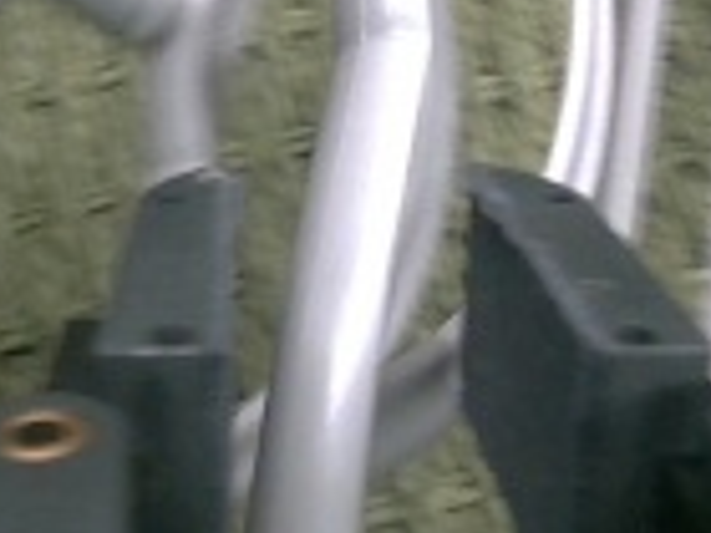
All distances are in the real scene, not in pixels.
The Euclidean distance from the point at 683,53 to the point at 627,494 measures 7 inches.
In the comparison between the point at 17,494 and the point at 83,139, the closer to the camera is the point at 17,494.
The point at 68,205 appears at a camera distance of 8 inches.
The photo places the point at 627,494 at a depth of 3 inches.
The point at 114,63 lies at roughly 9 inches from the camera.
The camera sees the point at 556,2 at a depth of 9 inches.
